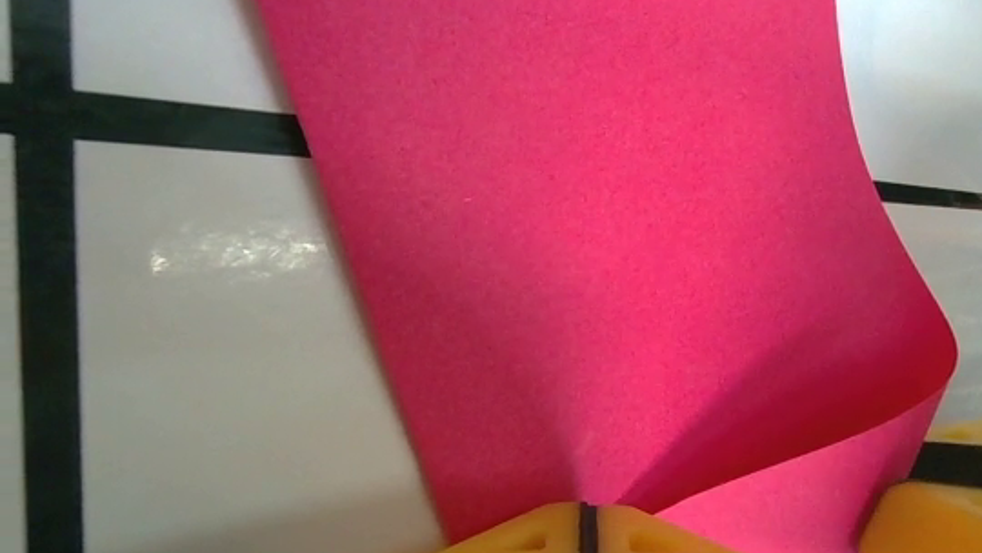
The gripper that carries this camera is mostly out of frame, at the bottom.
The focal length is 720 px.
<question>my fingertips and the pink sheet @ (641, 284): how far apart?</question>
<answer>Close to 3.5 cm.</answer>
